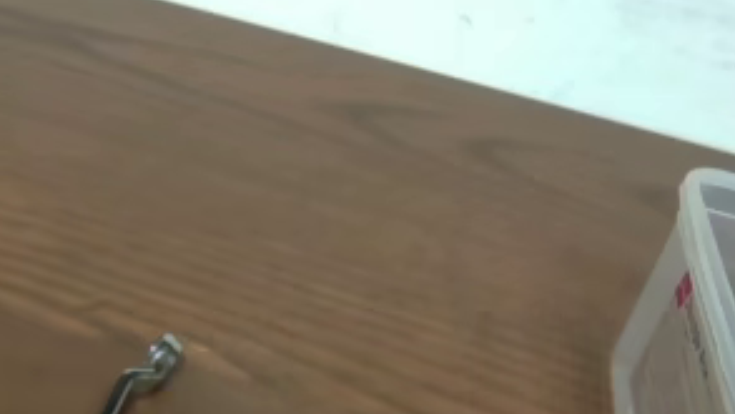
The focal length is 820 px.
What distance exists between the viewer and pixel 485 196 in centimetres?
48.4

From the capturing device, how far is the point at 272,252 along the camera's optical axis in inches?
15.45

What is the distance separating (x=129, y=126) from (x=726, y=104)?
1.325 ft

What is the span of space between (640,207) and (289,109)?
0.226 m

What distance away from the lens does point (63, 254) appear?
35.4cm

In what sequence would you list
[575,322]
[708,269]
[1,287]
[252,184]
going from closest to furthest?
[708,269] < [1,287] < [575,322] < [252,184]

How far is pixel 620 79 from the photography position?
1.925 feet

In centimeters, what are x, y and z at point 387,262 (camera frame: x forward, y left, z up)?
(41.0, -0.9, -2.8)

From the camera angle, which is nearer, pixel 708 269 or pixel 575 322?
pixel 708 269

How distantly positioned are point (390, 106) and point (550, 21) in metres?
0.123

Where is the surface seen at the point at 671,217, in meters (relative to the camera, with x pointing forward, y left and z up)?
(0.518, -0.185, -0.007)

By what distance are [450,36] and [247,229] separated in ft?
0.815

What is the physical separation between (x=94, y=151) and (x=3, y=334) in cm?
14.2

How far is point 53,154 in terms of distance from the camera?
0.415m

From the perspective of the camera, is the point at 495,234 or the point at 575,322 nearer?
the point at 575,322

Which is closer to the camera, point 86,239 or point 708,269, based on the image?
point 708,269

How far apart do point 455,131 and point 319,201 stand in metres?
0.142

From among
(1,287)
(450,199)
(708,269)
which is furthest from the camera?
(450,199)

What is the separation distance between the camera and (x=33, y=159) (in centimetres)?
40.7

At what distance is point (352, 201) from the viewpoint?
1.461ft

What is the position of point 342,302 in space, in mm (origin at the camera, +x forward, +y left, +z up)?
(375, 12, -44)

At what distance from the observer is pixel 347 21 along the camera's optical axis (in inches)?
22.91

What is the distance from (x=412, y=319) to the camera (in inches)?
14.87
